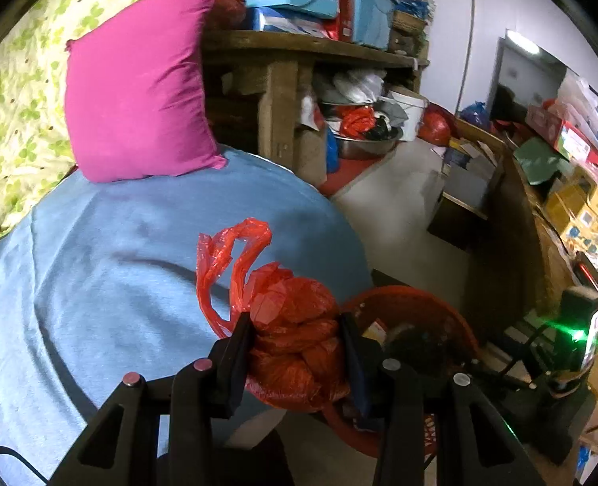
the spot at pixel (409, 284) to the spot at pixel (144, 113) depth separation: 19.4 in.
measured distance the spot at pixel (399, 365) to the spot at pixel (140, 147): 16.8 in.
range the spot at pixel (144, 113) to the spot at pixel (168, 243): 8.1 in.
